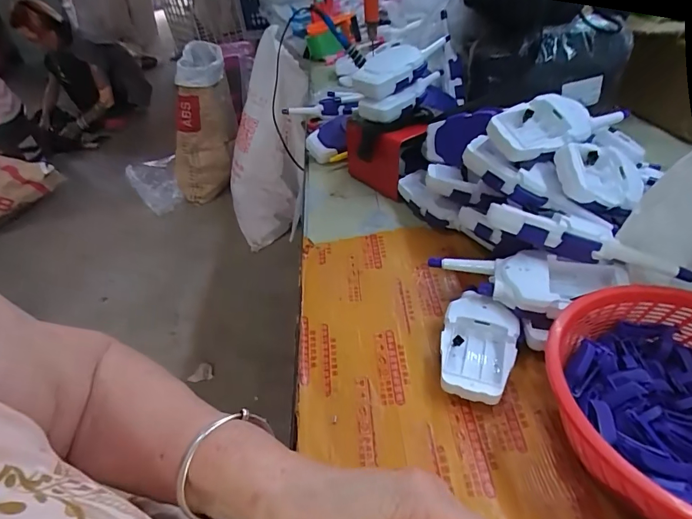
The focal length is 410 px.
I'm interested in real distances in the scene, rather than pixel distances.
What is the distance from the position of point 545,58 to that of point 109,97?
7.006ft

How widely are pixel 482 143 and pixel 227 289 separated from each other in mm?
1488

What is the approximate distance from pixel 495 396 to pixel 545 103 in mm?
292

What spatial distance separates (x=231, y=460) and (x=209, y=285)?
5.356ft

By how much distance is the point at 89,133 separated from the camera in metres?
2.289

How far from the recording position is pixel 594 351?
32.0 cm

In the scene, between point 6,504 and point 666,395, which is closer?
point 6,504

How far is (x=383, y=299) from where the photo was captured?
442 millimetres

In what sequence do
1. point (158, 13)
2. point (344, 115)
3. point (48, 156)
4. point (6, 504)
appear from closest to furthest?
point (6, 504) < point (344, 115) < point (48, 156) < point (158, 13)

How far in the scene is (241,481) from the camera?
218 millimetres

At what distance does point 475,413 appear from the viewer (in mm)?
342

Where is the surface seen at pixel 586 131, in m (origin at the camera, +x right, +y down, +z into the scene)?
(0.238, -0.127, 0.408)

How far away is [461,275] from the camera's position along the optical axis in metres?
0.465

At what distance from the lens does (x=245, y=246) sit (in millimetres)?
1676

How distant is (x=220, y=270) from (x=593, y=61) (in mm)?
1489

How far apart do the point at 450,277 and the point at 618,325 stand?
0.171m

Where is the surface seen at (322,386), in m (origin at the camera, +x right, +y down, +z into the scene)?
(-0.021, 0.115, 0.371)

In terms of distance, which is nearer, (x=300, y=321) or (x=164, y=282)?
(x=300, y=321)

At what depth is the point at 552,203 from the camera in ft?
1.321

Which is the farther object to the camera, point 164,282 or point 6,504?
point 164,282

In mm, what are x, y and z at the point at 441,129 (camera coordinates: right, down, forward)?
(121, -166, 523)

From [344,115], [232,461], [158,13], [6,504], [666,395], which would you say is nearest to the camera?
[6,504]

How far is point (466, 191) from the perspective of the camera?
1.585ft
